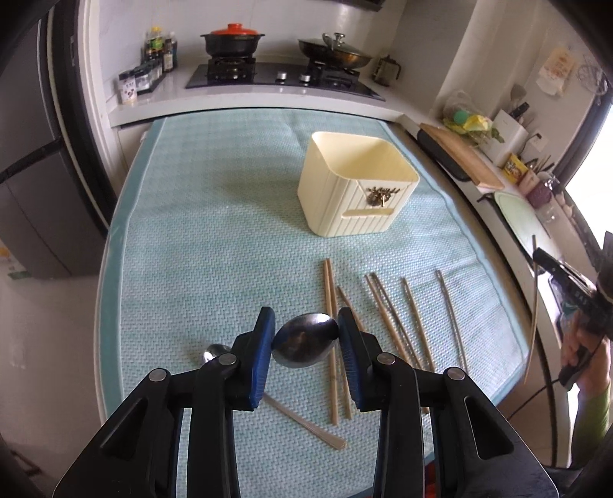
Input: Of the mat at (215, 238) and the point at (228, 156), which sits deeper in the scene? Reply in plain English.
Output: The point at (228, 156) is further.
Input: Please report the distance between the lens and the spoon at (305, 341). Reply in plain English.
Output: Somewhere near 10.1 cm.
Input: Is it the point at (319, 122) or the point at (368, 192) that's farther from the camera? Reply in plain English.
Output: The point at (319, 122), it's more distant.
Input: How far do you reckon the point at (188, 256) is from the spoon at (305, 341)? Reply in plain English.
Output: Looks like 28.4 cm.
Input: Quick one: depth of the point at (291, 130)? Reply in plain English.
Output: Approximately 57.8 cm.
Input: At what distance from the camera does the point at (188, 256) appear? Reply in plain English.
Output: It's about 32.3 cm away.
